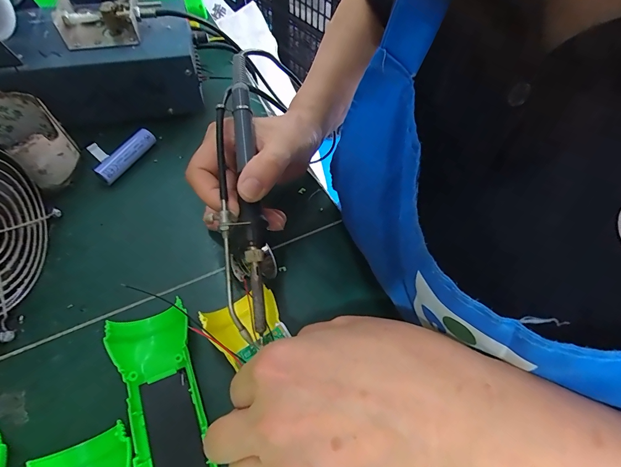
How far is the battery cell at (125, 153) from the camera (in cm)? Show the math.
Opposite edges: (101, 178), (150, 131)
Physical size parallel to the image plane ≈ 6.5 cm
Size in pixels = √((150 - 101)² + (178 - 131)²) = 68 px
Focal length ≈ 340 px
Depth = focal length · physical size / size in pixels = 340 · 6.5 / 68 = 32.5 cm
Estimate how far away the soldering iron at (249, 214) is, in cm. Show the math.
Opposite edges: (236, 52), (253, 347)
Physical size parallel to the image plane ≈ 20.3 cm
Size in pixels = √((253 - 236)² + (347 - 52)²) = 295 px
Depth = focal length · physical size / size in pixels = 340 · 20.3 / 295 = 23.4 cm
